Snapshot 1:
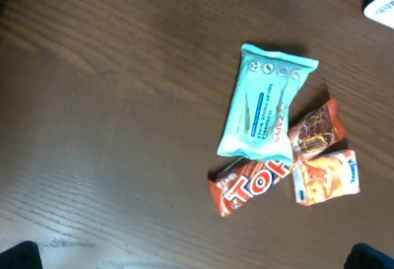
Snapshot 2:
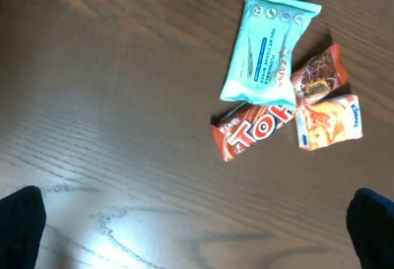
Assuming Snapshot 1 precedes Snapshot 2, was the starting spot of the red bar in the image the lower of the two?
yes
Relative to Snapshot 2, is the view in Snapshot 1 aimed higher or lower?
higher
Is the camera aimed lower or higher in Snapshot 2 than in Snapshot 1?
lower
